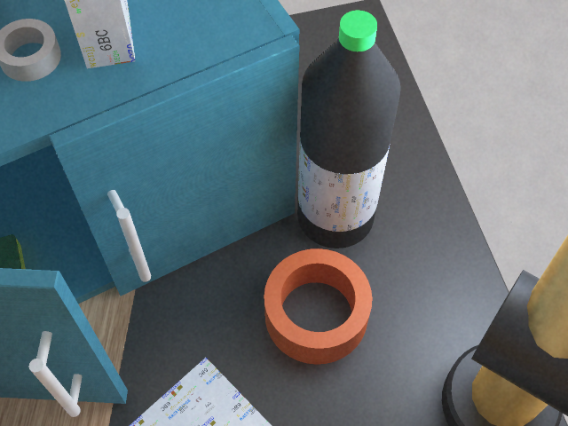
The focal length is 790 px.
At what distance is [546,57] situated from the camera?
75.29 inches

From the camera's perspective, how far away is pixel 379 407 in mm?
794

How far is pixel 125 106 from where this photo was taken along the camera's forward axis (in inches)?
24.48

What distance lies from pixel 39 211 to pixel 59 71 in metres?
0.29

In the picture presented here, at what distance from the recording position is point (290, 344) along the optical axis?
788mm

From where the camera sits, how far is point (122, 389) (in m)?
0.78

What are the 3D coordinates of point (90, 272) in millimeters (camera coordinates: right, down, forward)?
(-210, 65, 850)

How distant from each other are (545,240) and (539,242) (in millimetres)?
14

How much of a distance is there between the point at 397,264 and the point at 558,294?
31.4 cm

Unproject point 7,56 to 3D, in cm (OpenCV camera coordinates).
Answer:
(-21.9, -12.4, 62.2)

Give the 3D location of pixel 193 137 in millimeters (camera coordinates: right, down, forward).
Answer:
(-79, -66, 682)

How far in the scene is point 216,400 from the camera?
79.7 cm

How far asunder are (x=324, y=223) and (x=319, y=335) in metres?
0.12

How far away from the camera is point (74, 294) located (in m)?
0.84

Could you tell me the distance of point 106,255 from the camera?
0.77 metres

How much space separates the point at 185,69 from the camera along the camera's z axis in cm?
64.0
